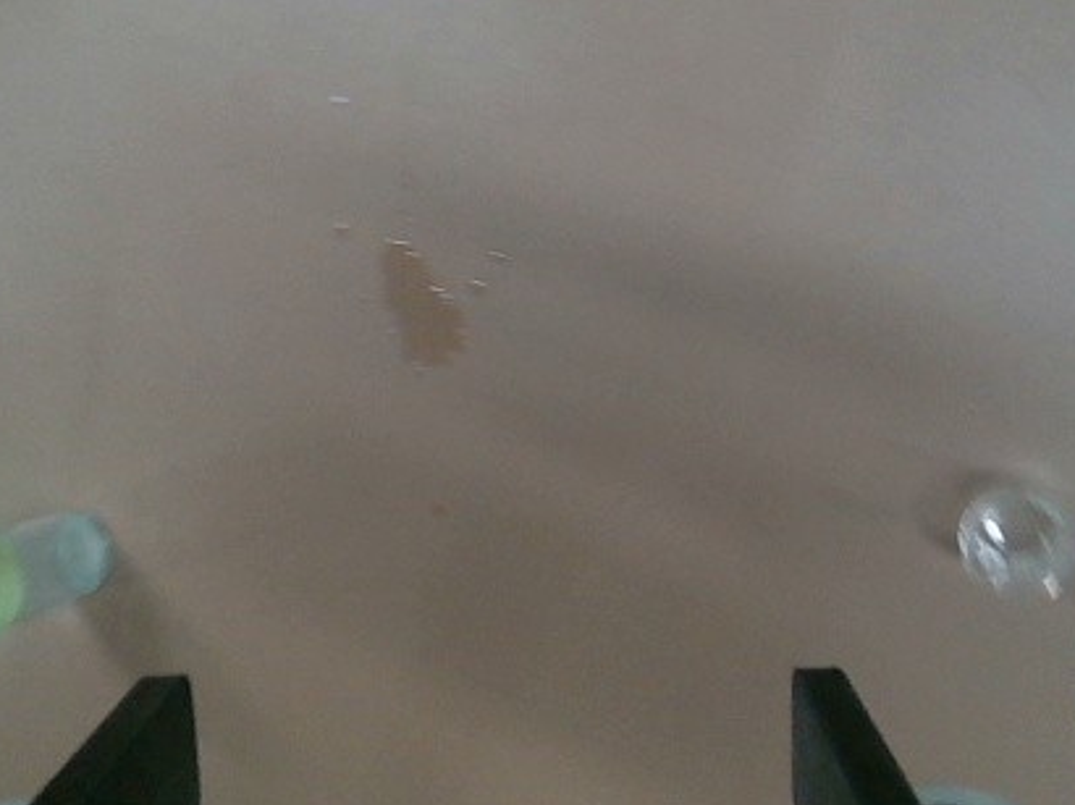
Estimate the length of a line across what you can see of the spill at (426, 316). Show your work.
Physical size ≈ 8.5 cm
Opposite edges: (403, 243), (441, 363)
Size in pixels = √((441 - 403)² + (363 - 243)²) = 126 px
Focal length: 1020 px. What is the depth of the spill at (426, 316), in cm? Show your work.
Distance = focal length × physical size / size in pixels = 1020 × 8.5 / 126 = 68.8 cm
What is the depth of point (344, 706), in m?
0.74
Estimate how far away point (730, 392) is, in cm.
60.5
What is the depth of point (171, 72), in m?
0.76
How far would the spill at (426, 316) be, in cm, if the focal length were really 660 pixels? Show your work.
Distance = focal length × physical size / size in pixels = 660 × 8.5 / 126 = 44.5 cm
